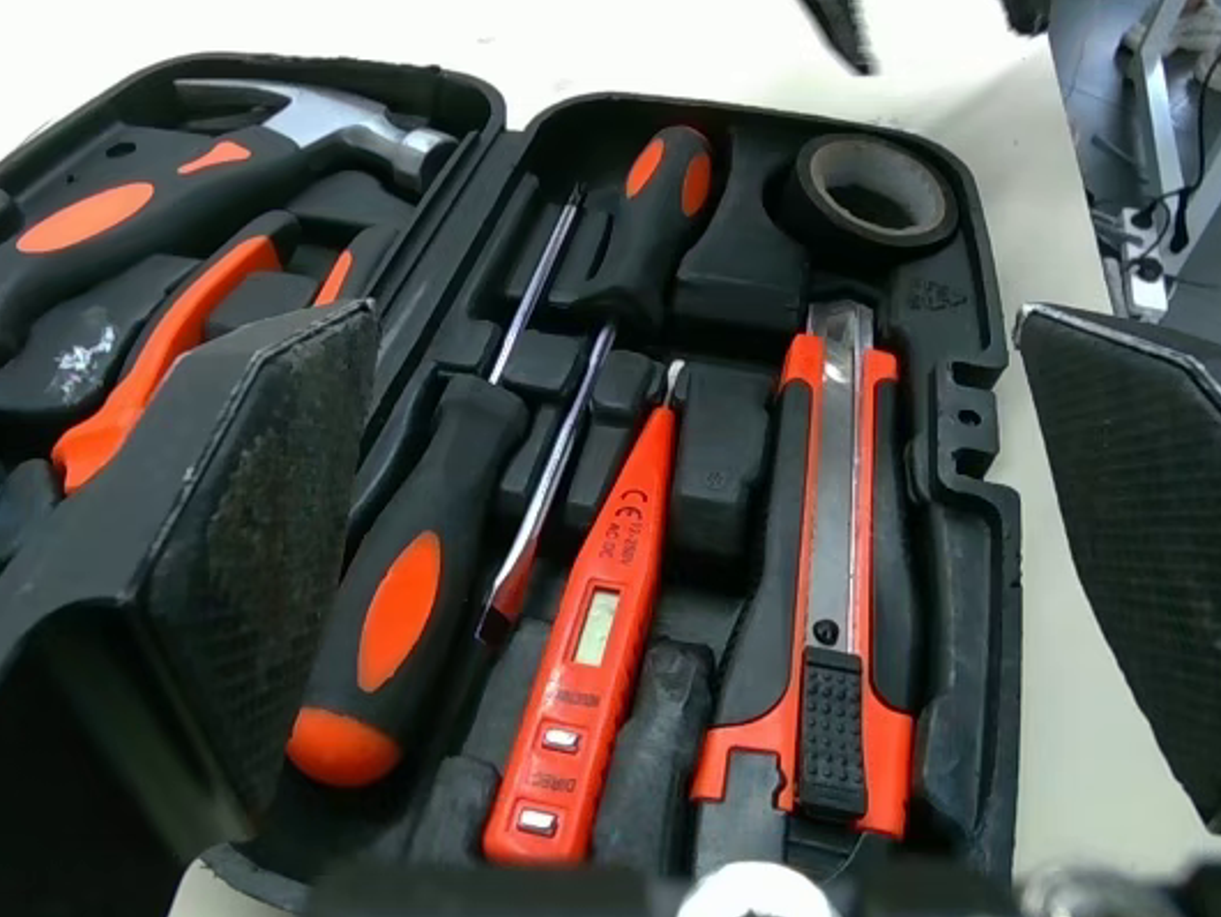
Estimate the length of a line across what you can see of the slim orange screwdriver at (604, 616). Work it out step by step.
Real span ≈ 1.8 cm
Endpoints: (560, 602), (645, 630)
Span in pixels = √((645 − 560)² + (630 − 602)²) = 89 px
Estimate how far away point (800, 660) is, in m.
0.18
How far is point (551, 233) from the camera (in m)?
0.27
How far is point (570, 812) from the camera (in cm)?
15.7
